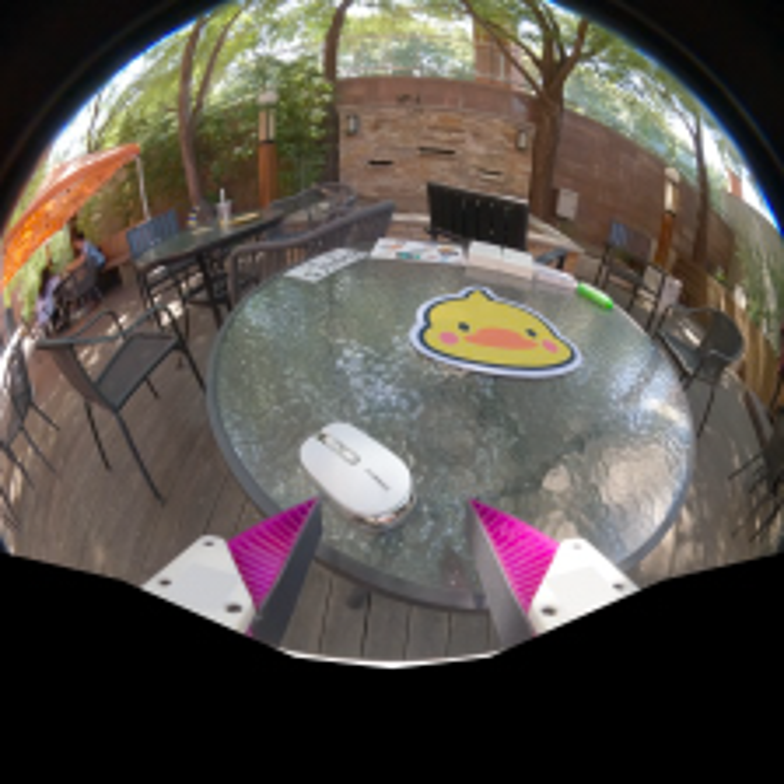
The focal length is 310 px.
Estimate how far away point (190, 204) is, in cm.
311.6
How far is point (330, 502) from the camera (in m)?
0.223
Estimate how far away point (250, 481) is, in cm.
23.1
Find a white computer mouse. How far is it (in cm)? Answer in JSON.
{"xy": [372, 488], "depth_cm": 21.2}
